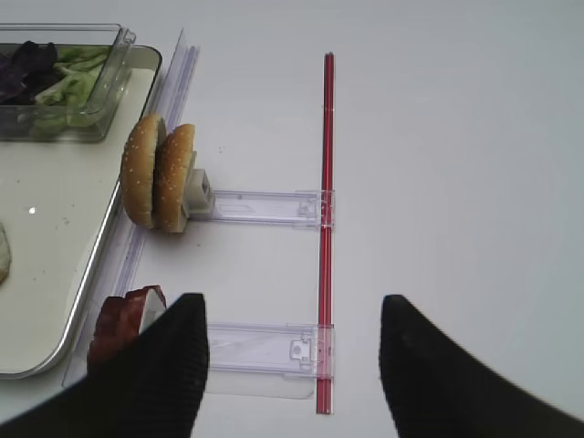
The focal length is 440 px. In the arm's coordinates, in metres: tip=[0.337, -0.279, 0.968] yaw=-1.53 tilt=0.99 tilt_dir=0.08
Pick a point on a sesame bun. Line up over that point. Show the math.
Sesame bun: at (149, 132)
Where the gripper would land: below the image
Error right in the image ≈ -0.113 m
Error up in the image ≈ 0.193 m
Image right, in the arm's axes = (cos(yaw), sin(yaw)) = (cos(-1.53), sin(-1.53)) = (0.041, -0.999)
Image up, in the arm's axes = (-sin(yaw), cos(yaw)) = (0.999, 0.041)
Move = error right × image right + error up × image up = -0.113 × (0.041, -0.999) + 0.193 × (0.999, 0.041) = (0.188, 0.121) m
Target = tip + move = (0.337, -0.279) + (0.188, 0.121) = (0.525, -0.158) m
Length of the move = √(0.188² + 0.121²) = 0.224 m
Lined up before the move (within 0.02 m)? 0.224 ≥ 0.02, so no
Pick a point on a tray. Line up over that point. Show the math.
Tray: at (57, 186)
Where the gripper would land: below the image
Error right in the image ≈ -0.231 m
Error up in the image ≈ 0.214 m
Image right, in the arm's axes = (cos(yaw), sin(yaw)) = (cos(-1.53), sin(-1.53)) = (0.041, -0.999)
Image up, in the arm's axes = (-sin(yaw), cos(yaw)) = (0.999, 0.041)
Move = error right × image right + error up × image up = -0.231 × (0.041, -0.999) + 0.214 × (0.999, 0.041) = (0.204, 0.240) m
Target = tip + move = (0.337, -0.279) + (0.204, 0.240) = (0.541, -0.039) m
Length of the move = √(0.204² + 0.240²) = 0.315 m
Lined up before the move (within 0.02 m)? 0.315 ≥ 0.02, so no
